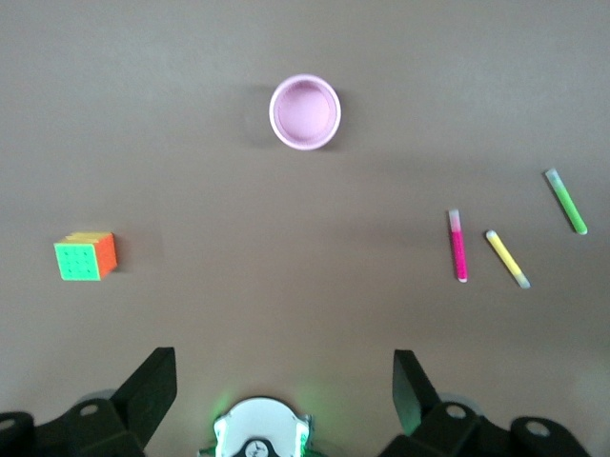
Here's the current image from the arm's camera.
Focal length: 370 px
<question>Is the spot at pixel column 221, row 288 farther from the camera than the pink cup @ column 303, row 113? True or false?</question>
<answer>True</answer>
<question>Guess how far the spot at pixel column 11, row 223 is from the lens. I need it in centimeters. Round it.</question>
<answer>61 centimeters</answer>
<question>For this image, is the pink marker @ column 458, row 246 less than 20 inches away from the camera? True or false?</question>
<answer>False</answer>
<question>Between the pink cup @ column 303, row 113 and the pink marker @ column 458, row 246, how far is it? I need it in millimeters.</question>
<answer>338 millimeters</answer>
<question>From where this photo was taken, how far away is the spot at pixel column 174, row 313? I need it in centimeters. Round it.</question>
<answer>67 centimeters</answer>
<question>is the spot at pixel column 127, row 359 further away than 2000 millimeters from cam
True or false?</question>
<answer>False</answer>
